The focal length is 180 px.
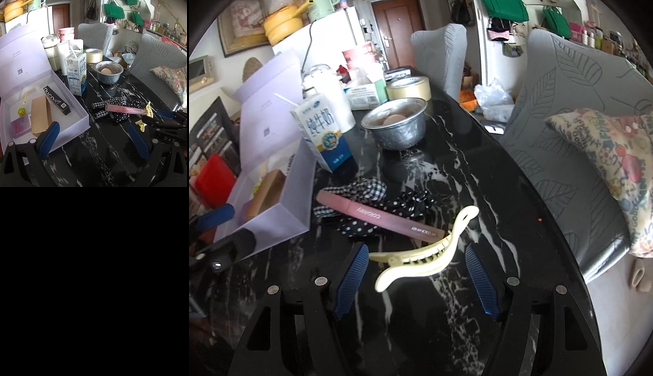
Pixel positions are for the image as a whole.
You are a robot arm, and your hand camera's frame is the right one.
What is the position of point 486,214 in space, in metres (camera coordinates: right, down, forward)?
(0.069, 0.018, 0.171)

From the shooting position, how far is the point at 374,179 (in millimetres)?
180

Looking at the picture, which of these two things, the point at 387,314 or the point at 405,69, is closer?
the point at 387,314

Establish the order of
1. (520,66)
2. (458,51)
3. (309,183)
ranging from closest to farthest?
1. (309,183)
2. (458,51)
3. (520,66)

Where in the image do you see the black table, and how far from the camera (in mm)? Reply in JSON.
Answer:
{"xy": [493, 179], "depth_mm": 197}

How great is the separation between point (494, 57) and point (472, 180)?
190.6cm

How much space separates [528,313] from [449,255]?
88 millimetres

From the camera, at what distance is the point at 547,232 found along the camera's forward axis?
14.3 centimetres

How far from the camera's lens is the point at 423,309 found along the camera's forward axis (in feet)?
0.415

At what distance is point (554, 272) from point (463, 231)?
101 mm

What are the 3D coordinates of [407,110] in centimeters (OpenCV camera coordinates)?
(-1.6, -14.1, 26.5)

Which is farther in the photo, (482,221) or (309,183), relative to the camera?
(309,183)

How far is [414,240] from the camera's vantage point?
16.8 centimetres

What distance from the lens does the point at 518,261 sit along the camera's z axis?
13.4 centimetres

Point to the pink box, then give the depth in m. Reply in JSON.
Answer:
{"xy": [377, 215], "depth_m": 0.157}

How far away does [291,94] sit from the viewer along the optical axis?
0.283 m

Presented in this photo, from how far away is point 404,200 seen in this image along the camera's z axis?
170 millimetres

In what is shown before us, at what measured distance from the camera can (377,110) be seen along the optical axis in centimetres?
26.0

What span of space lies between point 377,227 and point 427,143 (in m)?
0.154
